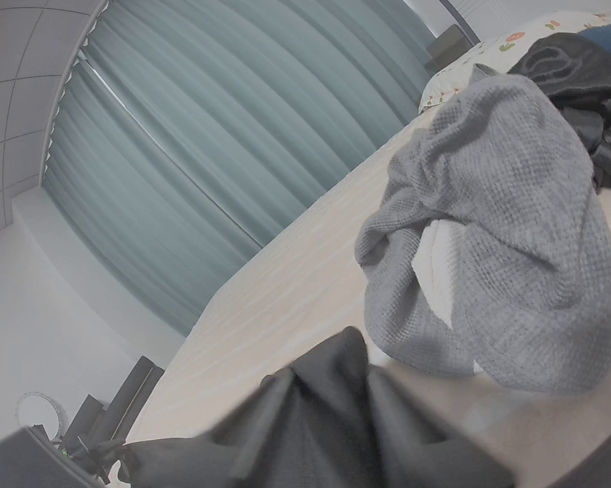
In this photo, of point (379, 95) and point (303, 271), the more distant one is point (379, 95).
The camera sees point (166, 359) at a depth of 1913 mm.
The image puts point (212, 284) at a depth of 1760 mm.
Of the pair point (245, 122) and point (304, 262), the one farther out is point (245, 122).
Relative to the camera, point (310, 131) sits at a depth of 1170 mm.
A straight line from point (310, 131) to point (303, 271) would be 1008 mm long.
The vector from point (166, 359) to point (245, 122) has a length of 2341 mm.
